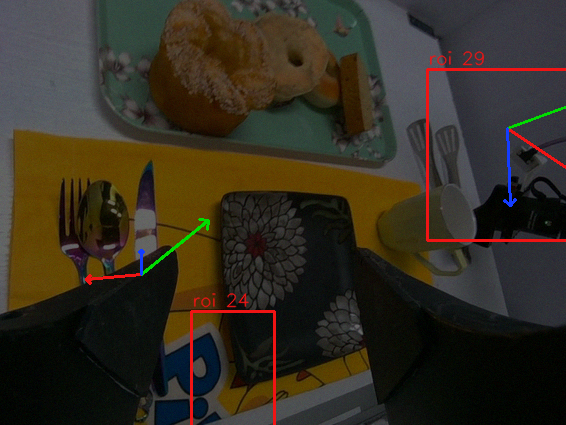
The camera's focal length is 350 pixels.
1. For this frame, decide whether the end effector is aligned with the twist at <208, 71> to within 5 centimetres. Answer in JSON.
{"result": false}
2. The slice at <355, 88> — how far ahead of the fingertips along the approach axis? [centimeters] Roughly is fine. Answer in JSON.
{"result_cm": 35}
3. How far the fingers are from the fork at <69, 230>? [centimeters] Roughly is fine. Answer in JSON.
{"result_cm": 22}
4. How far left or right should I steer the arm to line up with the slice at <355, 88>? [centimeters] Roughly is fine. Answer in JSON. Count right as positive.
{"right_cm": 11}
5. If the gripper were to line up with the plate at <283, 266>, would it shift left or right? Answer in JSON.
{"result": "right"}
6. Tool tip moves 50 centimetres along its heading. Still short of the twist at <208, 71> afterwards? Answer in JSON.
{"result": false}
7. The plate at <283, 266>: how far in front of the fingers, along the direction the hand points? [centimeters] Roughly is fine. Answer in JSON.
{"result_cm": 13}
